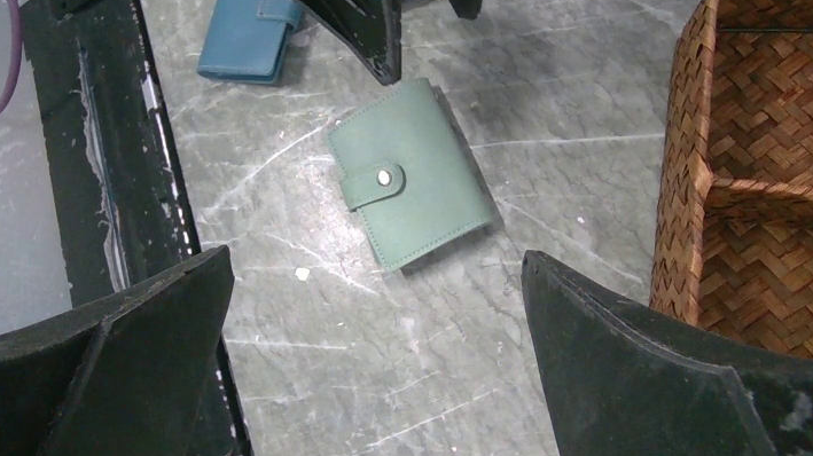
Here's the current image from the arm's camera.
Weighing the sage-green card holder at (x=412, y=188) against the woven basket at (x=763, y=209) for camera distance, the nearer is the woven basket.
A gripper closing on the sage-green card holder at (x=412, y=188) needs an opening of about 79 mm.
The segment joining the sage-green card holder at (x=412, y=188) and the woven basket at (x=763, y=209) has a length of 179 mm.
